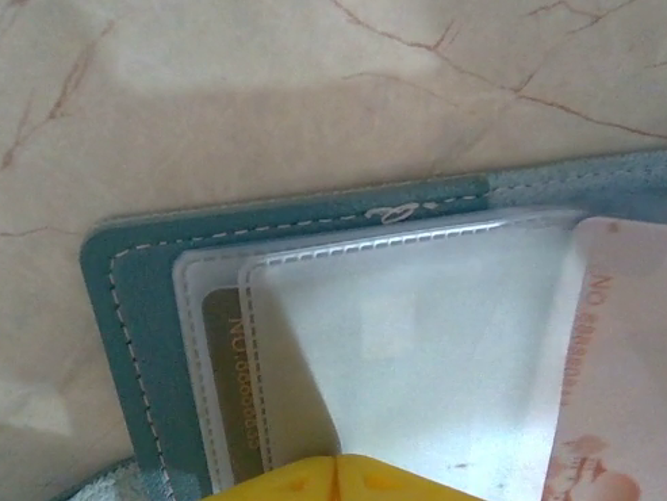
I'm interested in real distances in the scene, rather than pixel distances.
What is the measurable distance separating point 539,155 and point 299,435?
2.30 inches

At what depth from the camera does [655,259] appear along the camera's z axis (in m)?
0.08

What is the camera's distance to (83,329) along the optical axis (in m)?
0.08

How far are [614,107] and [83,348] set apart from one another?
0.09m

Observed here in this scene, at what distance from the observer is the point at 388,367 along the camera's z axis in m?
0.08

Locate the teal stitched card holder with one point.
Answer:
(127, 320)

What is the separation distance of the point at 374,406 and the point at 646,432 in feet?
0.16

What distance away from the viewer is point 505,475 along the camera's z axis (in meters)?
0.10

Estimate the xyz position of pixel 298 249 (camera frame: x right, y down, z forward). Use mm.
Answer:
(-5, 0, 74)

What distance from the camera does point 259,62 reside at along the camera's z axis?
0.07m

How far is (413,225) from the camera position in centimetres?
7.7

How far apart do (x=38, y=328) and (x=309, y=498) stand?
0.04 m

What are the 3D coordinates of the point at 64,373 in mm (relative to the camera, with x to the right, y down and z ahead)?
(-40, 18, 78)

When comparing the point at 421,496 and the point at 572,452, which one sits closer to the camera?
the point at 421,496

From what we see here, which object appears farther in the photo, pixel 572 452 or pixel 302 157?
pixel 572 452

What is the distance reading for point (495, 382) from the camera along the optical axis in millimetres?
88

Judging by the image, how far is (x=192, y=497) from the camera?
0.09m
